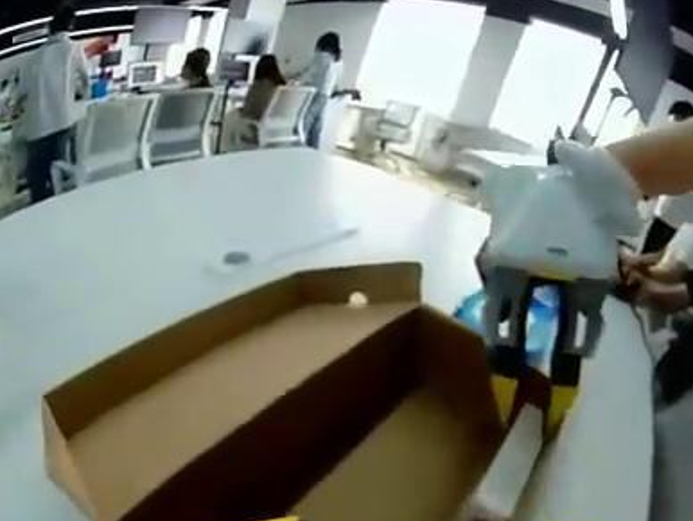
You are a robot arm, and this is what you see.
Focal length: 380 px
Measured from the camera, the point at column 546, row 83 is 386.9 cm away.
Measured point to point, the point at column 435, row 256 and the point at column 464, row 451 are 41.2 cm apart.
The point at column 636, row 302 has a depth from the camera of 69.3 cm.
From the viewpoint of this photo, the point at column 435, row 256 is 65.8 cm away.
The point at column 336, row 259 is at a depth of 57.7 cm.
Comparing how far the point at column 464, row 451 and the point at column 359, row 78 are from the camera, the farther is the point at column 359, row 78.
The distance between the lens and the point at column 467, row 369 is 31.1 cm.
